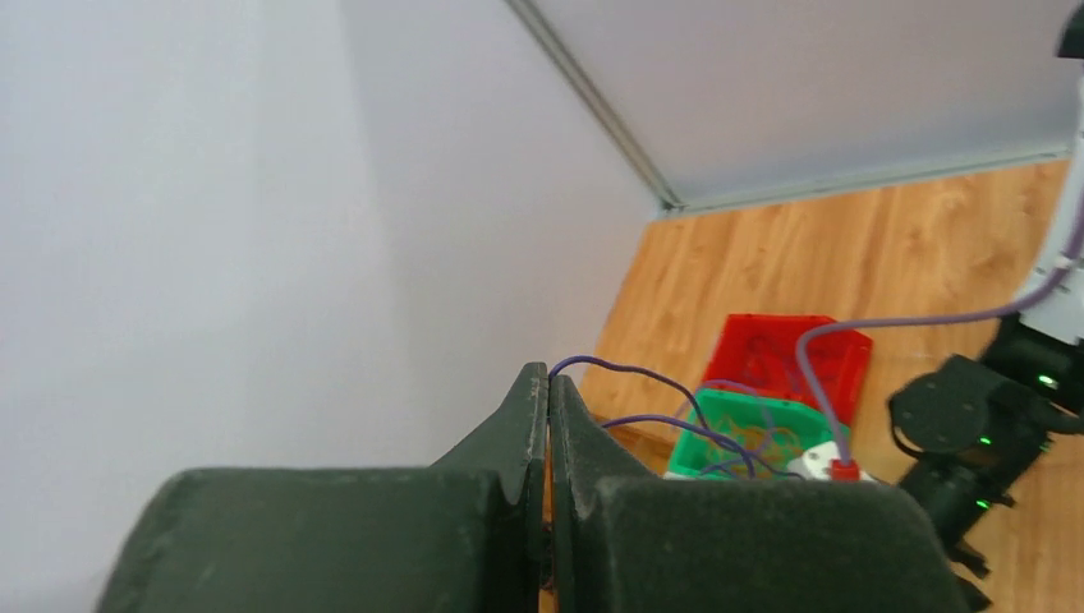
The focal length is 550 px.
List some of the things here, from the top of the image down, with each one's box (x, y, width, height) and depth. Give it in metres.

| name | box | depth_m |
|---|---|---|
| red plastic bin | [703, 314, 170, 111] | 0.798 |
| green plastic bin | [666, 390, 166, 90] | 0.723 |

